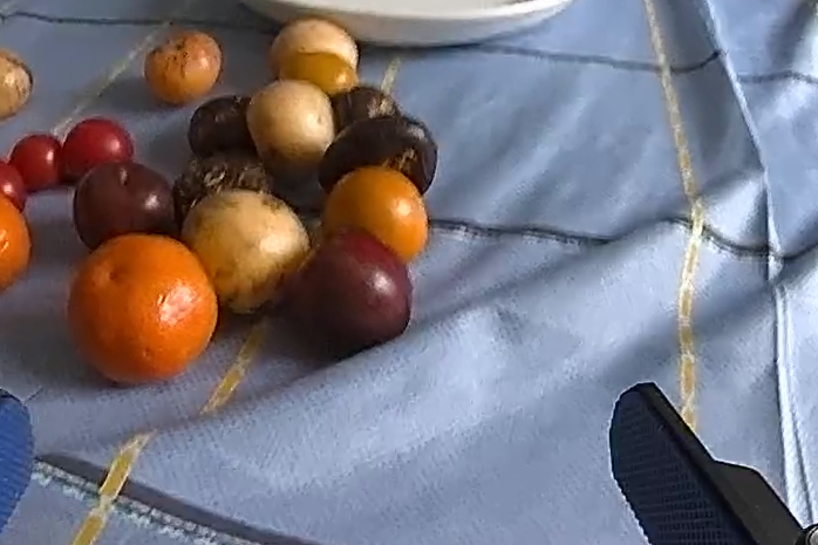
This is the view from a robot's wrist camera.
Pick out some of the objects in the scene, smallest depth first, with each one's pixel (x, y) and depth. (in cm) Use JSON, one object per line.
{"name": "yellow potato", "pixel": [247, 243], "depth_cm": 24.0}
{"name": "dark brown mushroom", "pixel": [399, 142], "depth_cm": 28.1}
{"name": "dark brown mushroom", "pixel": [204, 176], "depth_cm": 29.1}
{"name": "yellow potato", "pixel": [291, 125], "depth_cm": 30.2}
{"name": "dark brown mushroom", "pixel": [355, 104], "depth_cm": 31.4}
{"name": "red cherry tomato", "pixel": [36, 157], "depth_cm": 31.5}
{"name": "red cherry tomato", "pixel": [93, 142], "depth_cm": 31.7}
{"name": "dark brown mushroom", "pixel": [219, 124], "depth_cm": 32.9}

